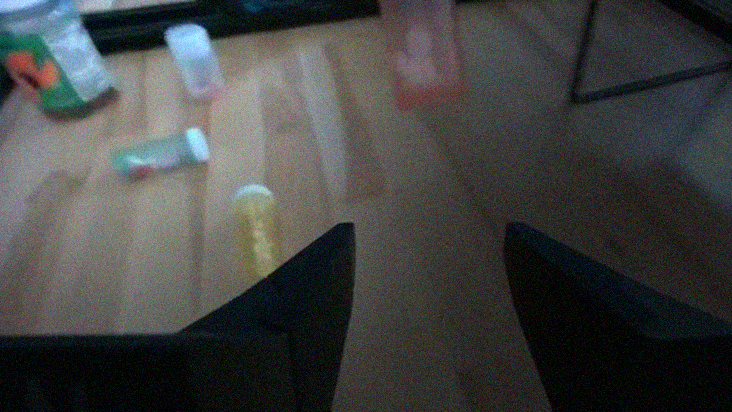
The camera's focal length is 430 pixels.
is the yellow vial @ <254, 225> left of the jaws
yep

